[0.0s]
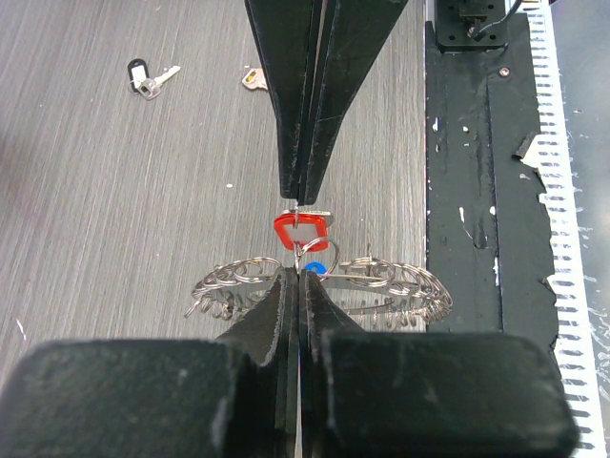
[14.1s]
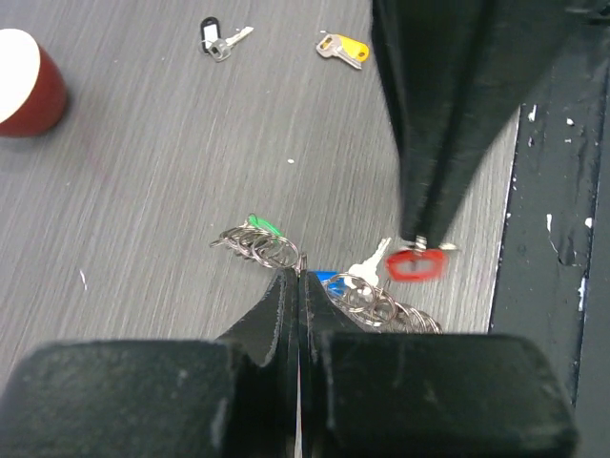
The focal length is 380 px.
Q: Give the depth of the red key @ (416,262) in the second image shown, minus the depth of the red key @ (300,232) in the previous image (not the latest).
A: -2.3 cm.
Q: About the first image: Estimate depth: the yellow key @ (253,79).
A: 40.2 cm.
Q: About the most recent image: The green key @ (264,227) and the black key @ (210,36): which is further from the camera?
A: The black key.
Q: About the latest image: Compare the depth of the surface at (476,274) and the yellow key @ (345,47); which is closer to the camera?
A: The surface at (476,274).
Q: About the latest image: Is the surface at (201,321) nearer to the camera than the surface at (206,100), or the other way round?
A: The surface at (201,321).
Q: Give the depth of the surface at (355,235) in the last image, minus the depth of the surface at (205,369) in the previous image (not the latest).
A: 29.0 cm.
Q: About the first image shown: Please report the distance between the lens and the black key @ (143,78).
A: 41.9 cm.
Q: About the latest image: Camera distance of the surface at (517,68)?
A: 7.8 cm.
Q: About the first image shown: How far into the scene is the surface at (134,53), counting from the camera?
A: 43.6 cm.
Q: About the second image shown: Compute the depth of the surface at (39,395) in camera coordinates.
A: 3.1 cm.
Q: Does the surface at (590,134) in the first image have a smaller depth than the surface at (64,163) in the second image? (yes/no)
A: Yes.
